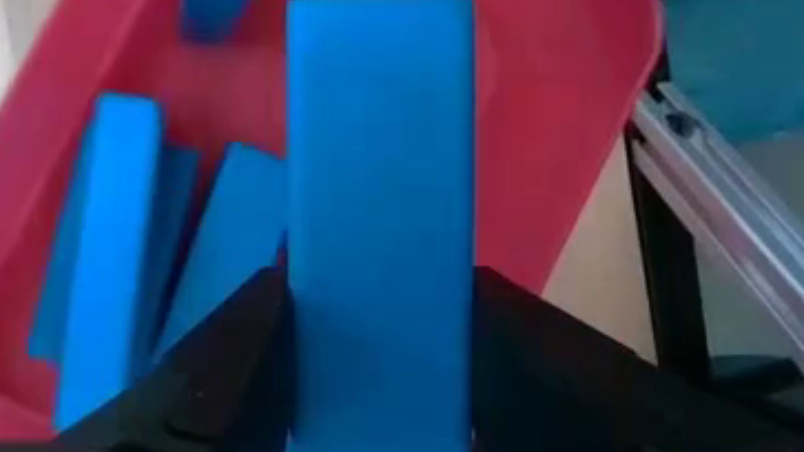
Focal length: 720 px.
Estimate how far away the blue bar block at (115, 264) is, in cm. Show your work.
True size ≈ 1.4 cm
Edge pixels: (75, 260), (141, 268)
Apparent size = √((141 − 75)² + (268 − 260)²) = 66 px
Distance from the camera = focal length × true size ÷ apparent size = 720 × 1.4 ÷ 66 = 15.3 cm
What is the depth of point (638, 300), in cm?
25.1
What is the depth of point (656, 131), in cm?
23.6
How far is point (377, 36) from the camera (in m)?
0.093
